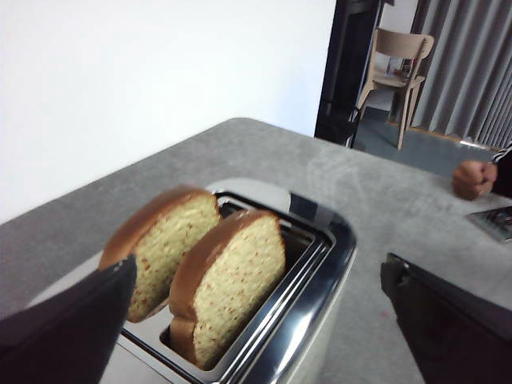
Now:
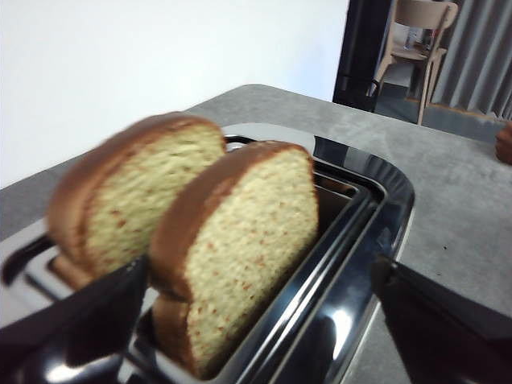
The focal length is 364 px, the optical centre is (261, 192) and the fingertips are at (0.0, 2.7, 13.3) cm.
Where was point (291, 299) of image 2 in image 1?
[262, 319]
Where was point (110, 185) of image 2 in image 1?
[143, 243]
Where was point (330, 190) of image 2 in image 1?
[295, 236]
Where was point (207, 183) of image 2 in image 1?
[207, 246]
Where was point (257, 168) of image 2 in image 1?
[239, 233]
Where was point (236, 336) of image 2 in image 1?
[224, 344]
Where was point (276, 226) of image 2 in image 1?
[253, 268]
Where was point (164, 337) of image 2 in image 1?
[178, 345]
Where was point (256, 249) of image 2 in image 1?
[238, 286]
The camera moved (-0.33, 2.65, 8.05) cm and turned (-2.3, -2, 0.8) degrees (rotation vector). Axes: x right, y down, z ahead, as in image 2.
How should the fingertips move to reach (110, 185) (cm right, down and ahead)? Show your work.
Same point in image 1: (143, 243)
Lens distortion: small
Corrected for the turn = (143, 243) rotated by (2.3, 2, -0.8) degrees = (158, 229)
Shift in x = 158 - 110 = 48 px
Pixels from centre = 158 - 261 = -103 px
Depth = (focal length × move right - pixels from centre × move ahead) / shift = (364 × (-0.33) - (-103) × 8.05) / 48 = (-120.12 - (-829.15)) / 48 = 709.03 / 48 = 14.8 cm
Right of the camera = (x - centre x) × depth / focal length = (110 - 261) × 14.8 / 364 = -6.1 cm
Down from the camera = (y - centre y) × depth / focal length = (185 - 192) × 14.8 / 364 = -0.3 cm
From the fingertips = (right, down, depth) - fingertips = (-6.1, -0.3, 14.8) - (0.0, 2.7, 13.3) = (-6.1, -3.0, 1.5) cm
Would the fingertips close on that exact spot? no
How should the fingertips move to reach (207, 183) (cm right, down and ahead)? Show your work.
Same point in image 1: (207, 246)
Lens distortion: small
Corrected for the turn = (207, 246) rotated by (2.3, 2, -0.8) degrees = (221, 232)
Shift in y = 232 - 183 = 49 px
Pixels from centre = 232 - 192 = 40 px
Depth = (focal length × move down - pixels from centre × move ahead) / shift = (364 × 2.65 - 40 × 8.05) / 49 = (964.6 - 322) / 49 = 642.6 / 49 = 13.1 cm
Right of the camera = (x - centre x) × depth / focal length = (207 - 261) × 13.1 / 364 = -1.9 cm
Down from the camera = (y - centre y) × depth / focal length = (183 - 192) × 13.1 / 364 = -0.3 cm
From the fingertips = (right, down, depth) - fingertips = (-1.9, -0.3, 13.1) - (0.0, 2.7, 13.3) = (-1.9, -3.0, -0.2) cm
Would the fingertips close on that exact spot? no
